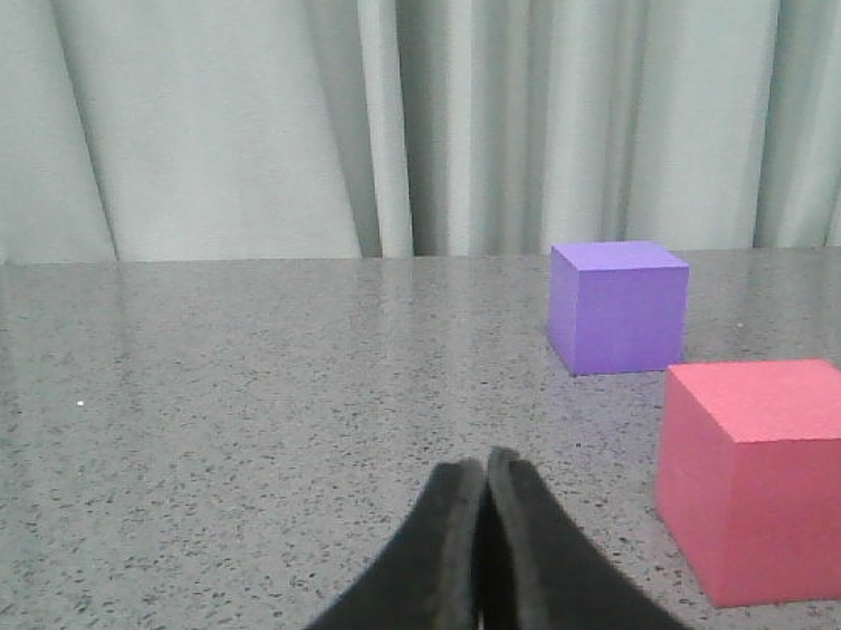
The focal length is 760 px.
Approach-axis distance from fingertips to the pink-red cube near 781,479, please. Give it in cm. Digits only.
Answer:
10.4
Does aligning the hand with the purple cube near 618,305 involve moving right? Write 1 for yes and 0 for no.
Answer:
1
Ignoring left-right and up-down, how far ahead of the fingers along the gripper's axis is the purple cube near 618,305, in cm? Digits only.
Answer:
28.8
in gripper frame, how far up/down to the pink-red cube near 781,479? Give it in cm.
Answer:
down by 4.9
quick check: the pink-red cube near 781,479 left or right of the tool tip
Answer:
right
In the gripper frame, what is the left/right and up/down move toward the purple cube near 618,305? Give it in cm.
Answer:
right by 7.8 / down by 5.4
